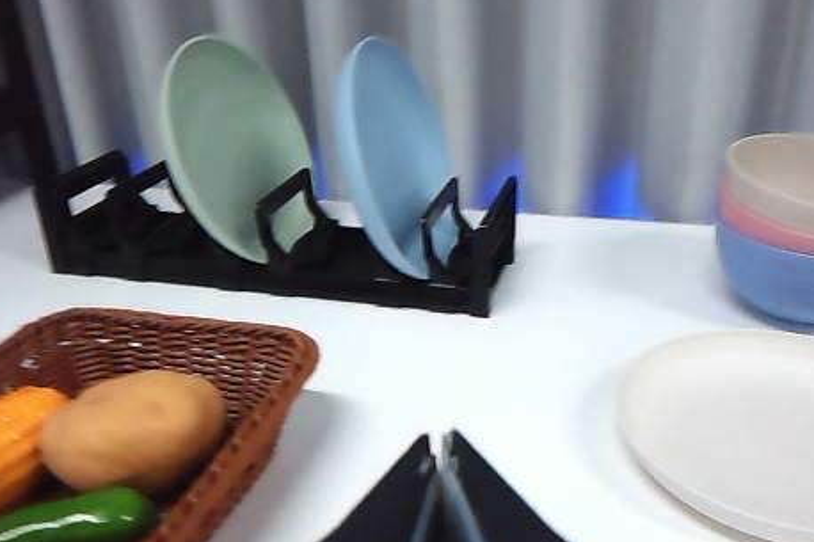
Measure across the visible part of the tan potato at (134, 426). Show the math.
Real size ≈ 5.8 cm
Edges: (134, 374), (134, 487)
Apparent size = 487 - 374 = 113 px
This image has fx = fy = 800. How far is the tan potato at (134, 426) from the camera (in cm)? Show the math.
Distance = focal length × real size / apparent size = 800 × 5.8 / 113 = 41.1 cm
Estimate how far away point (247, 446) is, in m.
0.392
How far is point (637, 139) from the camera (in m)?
0.785
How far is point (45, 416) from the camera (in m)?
0.422
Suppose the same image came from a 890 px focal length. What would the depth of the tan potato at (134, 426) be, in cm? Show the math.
Distance = focal length × real size / apparent size = 890 × 5.8 / 113 = 45.7 cm
